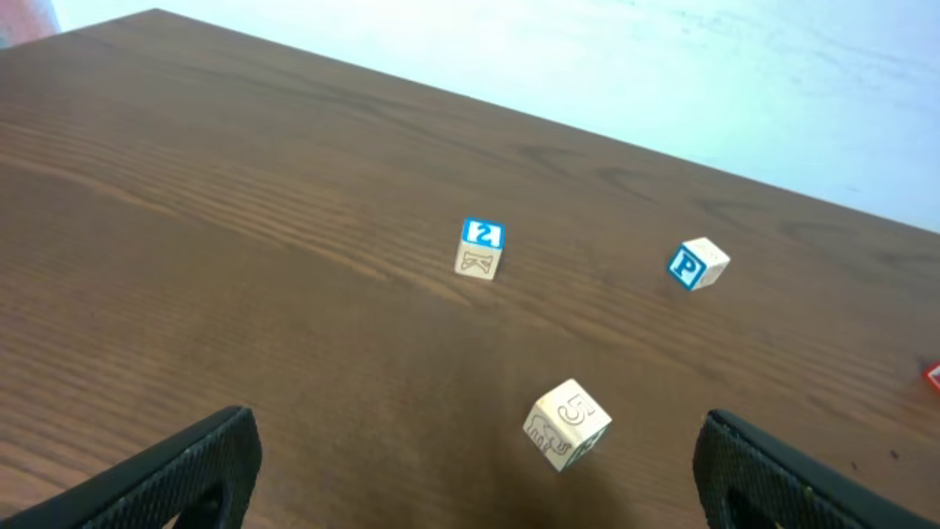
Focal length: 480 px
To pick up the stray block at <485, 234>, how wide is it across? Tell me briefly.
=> Somewhere near 0.028 metres.
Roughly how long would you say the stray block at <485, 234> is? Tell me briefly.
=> 0.041 metres.
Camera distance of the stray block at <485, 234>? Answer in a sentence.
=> Its depth is about 0.335 metres.
